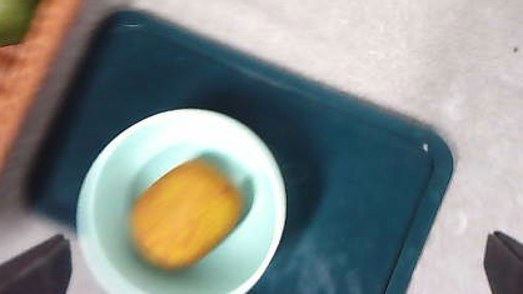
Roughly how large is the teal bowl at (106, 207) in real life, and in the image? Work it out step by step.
Physical size: about 12.9 cm
Edge pixels: (104, 291), (258, 137)
Apparent size = sqrt((258 - 104)^2 + (291 - 137)^2) = 218 px
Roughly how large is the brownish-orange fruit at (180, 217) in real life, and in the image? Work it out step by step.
Physical size: about 7.3 cm
Edge pixels: (139, 253), (228, 177)
Apparent size = sqrt((228 - 139)^2 + (253 - 177)^2) = 117 px
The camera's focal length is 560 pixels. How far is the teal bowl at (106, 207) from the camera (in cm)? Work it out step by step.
Distance = focal length * physical size / apparent size = 560 * 12.9 / 218 = 33.1 cm
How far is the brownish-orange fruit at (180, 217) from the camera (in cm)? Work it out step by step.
Distance = focal length * physical size / apparent size = 560 * 7.3 / 117 = 34.9 cm
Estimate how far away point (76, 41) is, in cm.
41.3
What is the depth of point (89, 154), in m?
0.399
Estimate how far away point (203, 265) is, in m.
0.361
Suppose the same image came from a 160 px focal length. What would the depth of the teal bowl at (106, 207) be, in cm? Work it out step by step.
Distance = focal length * physical size / apparent size = 160 * 12.9 / 218 = 9.5 cm
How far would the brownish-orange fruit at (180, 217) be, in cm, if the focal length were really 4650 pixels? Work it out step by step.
Distance = focal length * physical size / apparent size = 4650 * 7.3 / 117 = 290.1 cm
